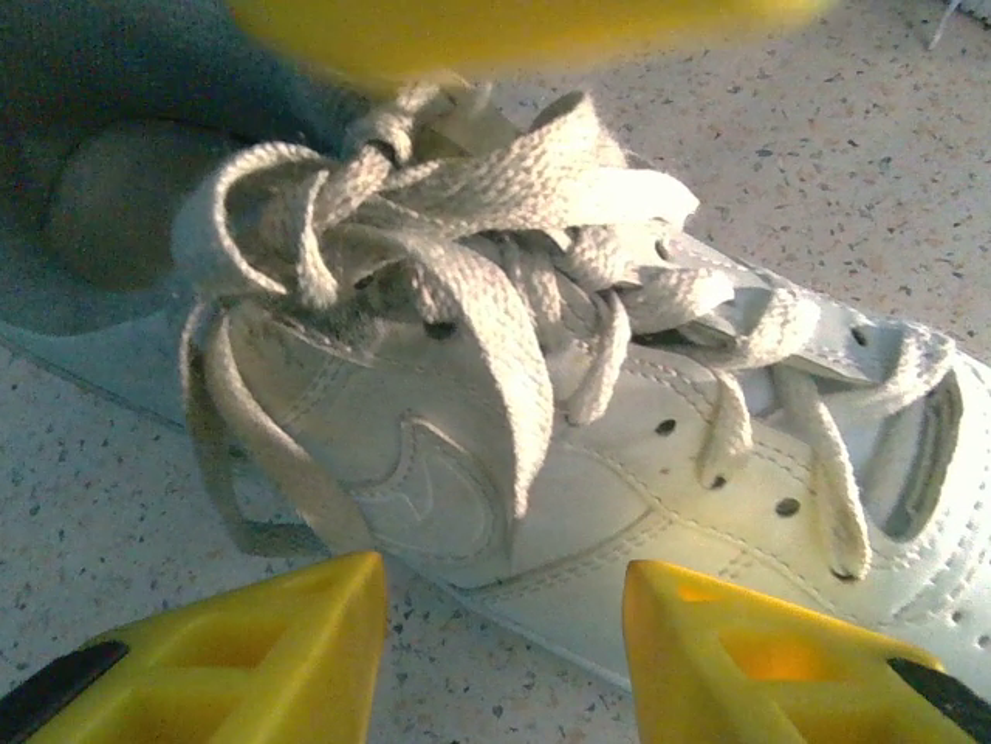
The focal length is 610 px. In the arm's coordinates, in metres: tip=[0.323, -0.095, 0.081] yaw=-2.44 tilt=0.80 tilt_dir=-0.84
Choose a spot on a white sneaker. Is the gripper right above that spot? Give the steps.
White sneaker: at (500, 380)
Going straight down, the gripper lands at: (506, 590)
Offset right in the image ≈ 0.001 m
Offset up in the image ≈ 0.026 m
Image right, in the arm's axes = (cos(yaw), sin(yaw)) = (cos(-2.44), sin(-2.44)) = (-0.764, -0.645)
Image up, in the arm's axes = (-sin(yaw), cos(yaw)) = (0.645, -0.764)
Move = offset right * image right + offset up * image up = 0.001 * (-0.764, -0.645) + 0.026 * (0.645, -0.764) = (0.016, -0.021) m
New position = tip + move = (0.323, -0.095) + (0.016, -0.021) = (0.339, -0.116) m
Distance to move = sqrt(0.016^2 + (-0.021)^2) = 0.026 m
Lined up (within 0.02 m)? 0.026 >= 0.02, so no
